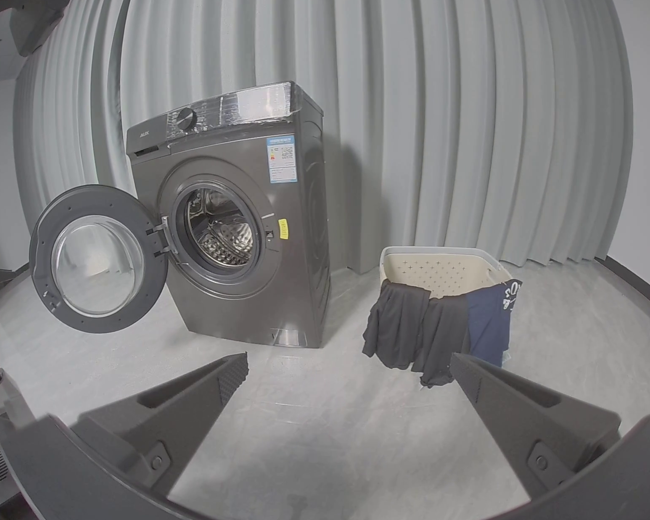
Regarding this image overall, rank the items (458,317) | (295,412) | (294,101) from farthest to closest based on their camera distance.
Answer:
(295,412)
(458,317)
(294,101)

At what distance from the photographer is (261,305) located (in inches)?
27.80

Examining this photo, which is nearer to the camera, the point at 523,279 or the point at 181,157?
the point at 181,157

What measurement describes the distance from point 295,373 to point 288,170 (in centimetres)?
63.5

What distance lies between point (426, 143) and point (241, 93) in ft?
2.850

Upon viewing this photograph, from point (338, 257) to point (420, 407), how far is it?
85.8 centimetres

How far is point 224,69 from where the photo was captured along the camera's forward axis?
82.6cm

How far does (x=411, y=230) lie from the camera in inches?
42.63

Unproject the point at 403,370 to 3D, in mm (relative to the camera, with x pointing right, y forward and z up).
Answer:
(256, 666, -377)

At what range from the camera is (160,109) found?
36.90 inches

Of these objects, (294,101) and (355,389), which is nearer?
(294,101)

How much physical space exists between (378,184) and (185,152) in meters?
0.854

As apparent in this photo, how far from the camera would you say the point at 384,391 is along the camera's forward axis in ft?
2.017

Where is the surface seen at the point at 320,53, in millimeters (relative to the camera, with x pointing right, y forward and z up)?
(-42, 736, 913)

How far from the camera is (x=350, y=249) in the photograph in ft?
3.968

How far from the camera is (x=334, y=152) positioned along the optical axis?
98.5 centimetres

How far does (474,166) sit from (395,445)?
119.1 cm

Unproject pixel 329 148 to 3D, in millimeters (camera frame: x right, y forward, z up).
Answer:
(15, 958, 524)

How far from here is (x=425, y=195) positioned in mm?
1023

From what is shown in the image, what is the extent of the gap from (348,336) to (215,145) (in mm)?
780

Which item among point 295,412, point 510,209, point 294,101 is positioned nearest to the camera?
point 294,101

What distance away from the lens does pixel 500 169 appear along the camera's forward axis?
0.876 meters

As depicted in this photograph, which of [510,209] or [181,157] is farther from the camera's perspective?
[510,209]
